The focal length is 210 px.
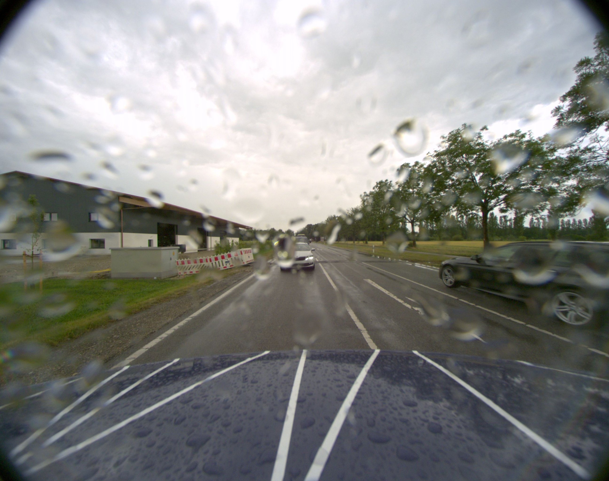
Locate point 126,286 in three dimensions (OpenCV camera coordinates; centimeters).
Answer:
(-872, 211, 1039)

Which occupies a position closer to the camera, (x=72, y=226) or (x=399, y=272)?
(x=399, y=272)

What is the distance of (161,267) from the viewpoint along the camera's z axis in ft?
44.6

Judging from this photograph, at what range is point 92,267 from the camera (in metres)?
17.6

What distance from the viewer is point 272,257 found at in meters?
20.2

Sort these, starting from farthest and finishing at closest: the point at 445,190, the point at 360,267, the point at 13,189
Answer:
the point at 13,189 → the point at 445,190 → the point at 360,267

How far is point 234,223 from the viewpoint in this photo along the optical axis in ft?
205

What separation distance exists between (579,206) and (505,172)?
14.5 ft

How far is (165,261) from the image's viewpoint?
45.9 ft

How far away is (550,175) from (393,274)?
455 inches

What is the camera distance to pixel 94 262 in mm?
20468

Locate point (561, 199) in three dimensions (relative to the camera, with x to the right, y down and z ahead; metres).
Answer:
(18.80, -3.22, 15.70)

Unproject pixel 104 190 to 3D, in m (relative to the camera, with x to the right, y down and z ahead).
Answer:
(-24.80, -6.45, 26.40)

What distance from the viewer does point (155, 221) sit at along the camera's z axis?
34677mm

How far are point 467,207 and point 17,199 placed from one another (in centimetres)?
5087

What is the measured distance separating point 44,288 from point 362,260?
17.7 meters

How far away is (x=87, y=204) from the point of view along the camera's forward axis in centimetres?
2745

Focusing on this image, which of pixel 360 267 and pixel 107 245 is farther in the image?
pixel 107 245

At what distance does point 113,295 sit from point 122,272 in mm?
5784

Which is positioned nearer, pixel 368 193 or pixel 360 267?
pixel 360 267

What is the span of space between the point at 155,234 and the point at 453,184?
135 feet

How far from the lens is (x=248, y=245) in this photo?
29.9 meters

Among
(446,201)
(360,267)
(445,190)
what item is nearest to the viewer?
(360,267)
